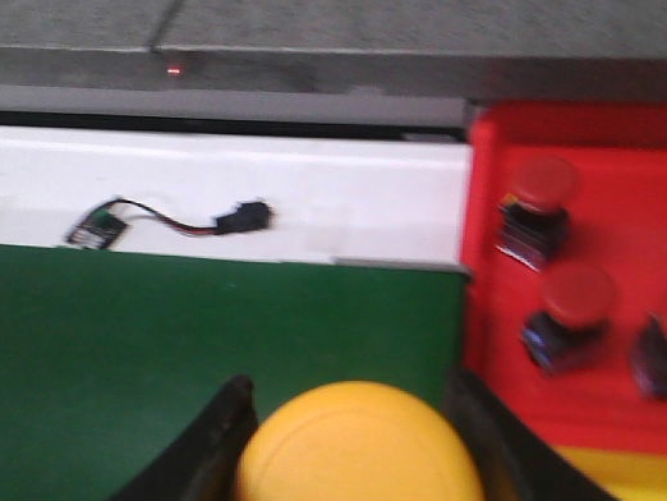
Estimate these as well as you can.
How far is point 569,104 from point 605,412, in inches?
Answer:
8.0 inches
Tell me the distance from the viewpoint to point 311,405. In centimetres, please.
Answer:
9.3 centimetres
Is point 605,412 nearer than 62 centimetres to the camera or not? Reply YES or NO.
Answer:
YES
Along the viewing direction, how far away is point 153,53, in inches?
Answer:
17.7 inches
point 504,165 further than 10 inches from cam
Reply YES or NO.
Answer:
YES
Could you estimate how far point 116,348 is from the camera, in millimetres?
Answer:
350 millimetres
